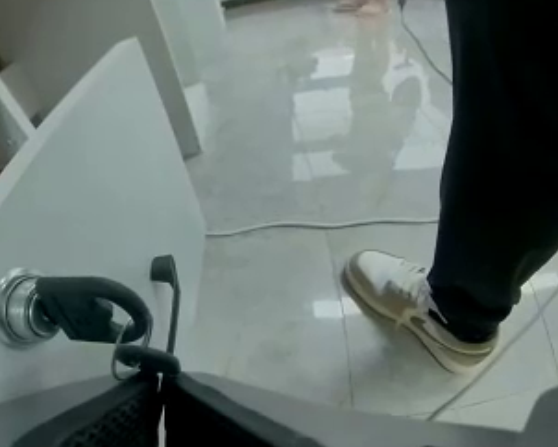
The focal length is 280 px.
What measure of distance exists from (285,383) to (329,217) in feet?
1.146

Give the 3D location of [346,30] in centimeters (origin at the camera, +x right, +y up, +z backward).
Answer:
(44.8, 105.3, -148.8)

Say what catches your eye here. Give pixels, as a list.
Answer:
- thin dark handle [165,268]

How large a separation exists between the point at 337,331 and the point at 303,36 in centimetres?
153.1

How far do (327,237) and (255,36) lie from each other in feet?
4.708

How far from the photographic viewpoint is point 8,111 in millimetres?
131

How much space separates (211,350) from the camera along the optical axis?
44.6cm

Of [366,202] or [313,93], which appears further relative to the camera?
[313,93]

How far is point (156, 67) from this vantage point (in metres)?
0.582

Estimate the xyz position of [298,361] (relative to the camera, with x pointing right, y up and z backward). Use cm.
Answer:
(4.2, -22.0, -44.6)

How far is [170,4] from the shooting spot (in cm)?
70.5

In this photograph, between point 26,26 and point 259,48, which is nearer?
point 26,26

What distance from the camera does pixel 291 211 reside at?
64.4 cm

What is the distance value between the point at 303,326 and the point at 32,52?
0.886 m

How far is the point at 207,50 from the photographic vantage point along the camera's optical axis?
4.417 feet

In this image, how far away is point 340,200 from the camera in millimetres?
666

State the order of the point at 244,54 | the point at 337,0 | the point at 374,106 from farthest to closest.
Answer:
the point at 337,0
the point at 244,54
the point at 374,106

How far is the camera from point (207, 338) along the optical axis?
1.503ft
